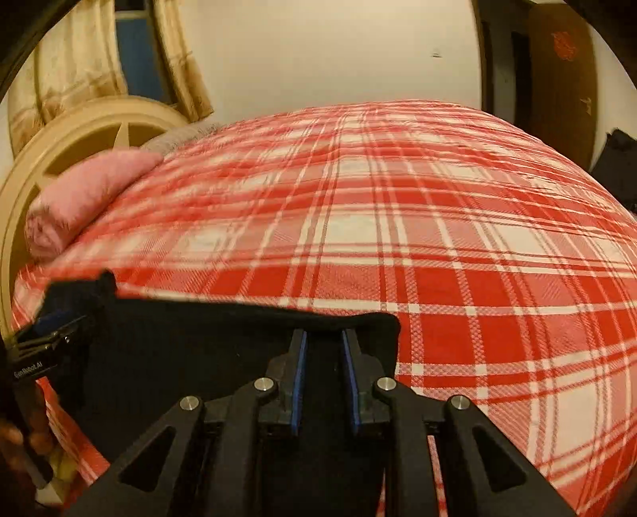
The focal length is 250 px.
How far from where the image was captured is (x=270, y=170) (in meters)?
0.418

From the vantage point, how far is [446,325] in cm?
14.0

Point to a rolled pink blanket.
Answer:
(80, 195)

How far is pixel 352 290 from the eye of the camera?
0.174 meters

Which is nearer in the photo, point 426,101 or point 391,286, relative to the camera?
point 391,286

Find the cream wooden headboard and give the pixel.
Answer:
(80,131)

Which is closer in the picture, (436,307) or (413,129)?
(436,307)

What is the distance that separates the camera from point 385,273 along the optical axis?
0.179 m

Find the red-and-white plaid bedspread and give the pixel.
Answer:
(438, 239)

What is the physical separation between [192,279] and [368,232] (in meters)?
0.176

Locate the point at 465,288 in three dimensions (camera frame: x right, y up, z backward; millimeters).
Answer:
(106, -11, -157)

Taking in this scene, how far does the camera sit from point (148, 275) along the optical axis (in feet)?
0.781

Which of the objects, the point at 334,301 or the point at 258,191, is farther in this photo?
the point at 258,191

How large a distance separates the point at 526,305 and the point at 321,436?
0.544ft

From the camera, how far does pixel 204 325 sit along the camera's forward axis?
148 millimetres

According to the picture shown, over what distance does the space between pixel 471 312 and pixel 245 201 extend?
12.30 inches

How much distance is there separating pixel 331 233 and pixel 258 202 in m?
0.145

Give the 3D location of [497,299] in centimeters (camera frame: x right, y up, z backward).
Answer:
(12.8, -1.9, -14.4)

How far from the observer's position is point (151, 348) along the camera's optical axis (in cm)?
13.8

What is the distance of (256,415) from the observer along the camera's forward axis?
0.064m
